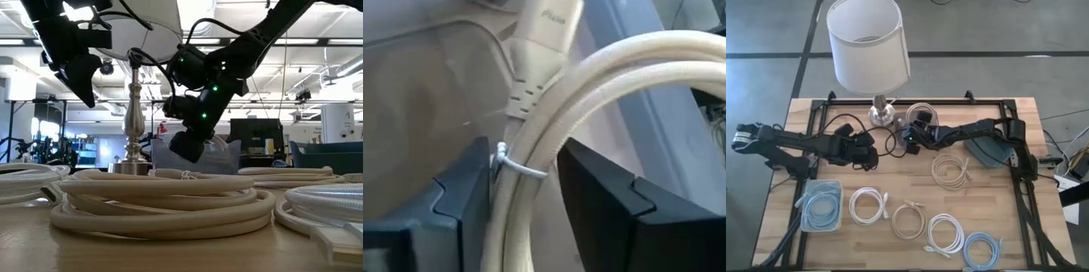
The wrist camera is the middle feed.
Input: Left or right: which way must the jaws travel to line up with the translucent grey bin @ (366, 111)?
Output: left
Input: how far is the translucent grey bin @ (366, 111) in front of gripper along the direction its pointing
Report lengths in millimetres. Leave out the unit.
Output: 25
